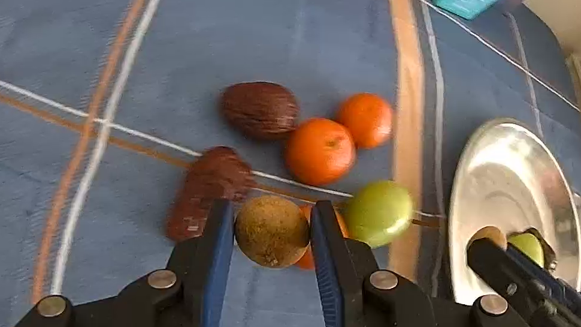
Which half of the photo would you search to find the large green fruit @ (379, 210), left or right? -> right
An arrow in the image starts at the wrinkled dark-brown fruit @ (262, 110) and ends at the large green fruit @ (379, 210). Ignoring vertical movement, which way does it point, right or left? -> right
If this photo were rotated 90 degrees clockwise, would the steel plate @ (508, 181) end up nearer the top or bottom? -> bottom
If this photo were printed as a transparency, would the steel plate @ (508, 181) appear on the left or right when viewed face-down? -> left
